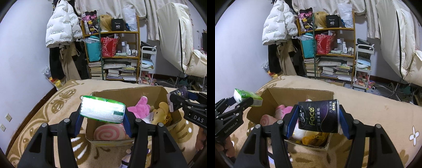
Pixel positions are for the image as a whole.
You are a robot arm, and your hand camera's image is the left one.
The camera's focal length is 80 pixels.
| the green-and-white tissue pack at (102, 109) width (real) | 27 millimeters |
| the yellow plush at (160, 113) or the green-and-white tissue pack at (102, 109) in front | The green-and-white tissue pack |
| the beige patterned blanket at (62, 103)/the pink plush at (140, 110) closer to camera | The pink plush |
